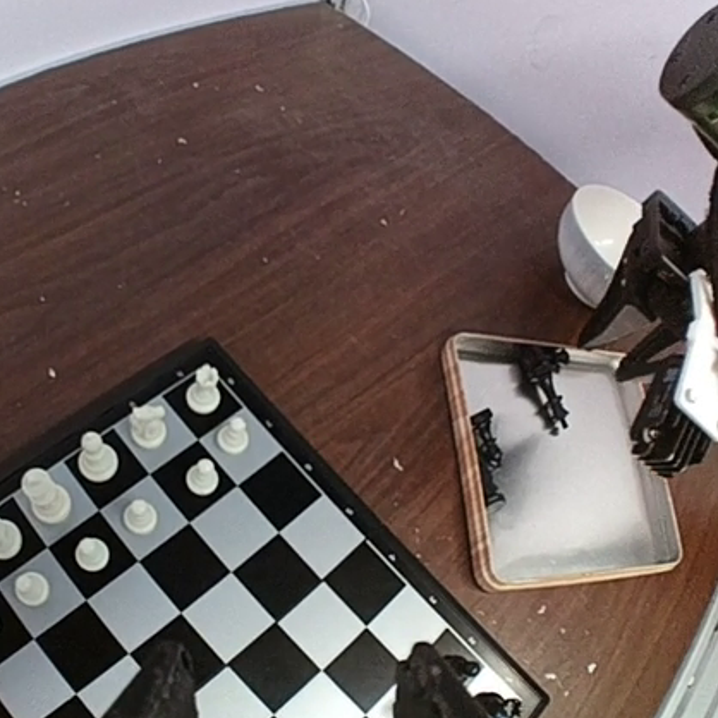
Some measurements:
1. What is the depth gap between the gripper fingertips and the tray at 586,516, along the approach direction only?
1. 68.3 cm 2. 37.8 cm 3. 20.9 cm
3
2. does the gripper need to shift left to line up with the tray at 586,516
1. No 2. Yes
1
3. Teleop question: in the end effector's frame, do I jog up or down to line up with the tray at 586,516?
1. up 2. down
2
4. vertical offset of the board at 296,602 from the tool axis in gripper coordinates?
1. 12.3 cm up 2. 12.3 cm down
2
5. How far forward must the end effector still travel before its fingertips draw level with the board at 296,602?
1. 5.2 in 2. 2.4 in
1
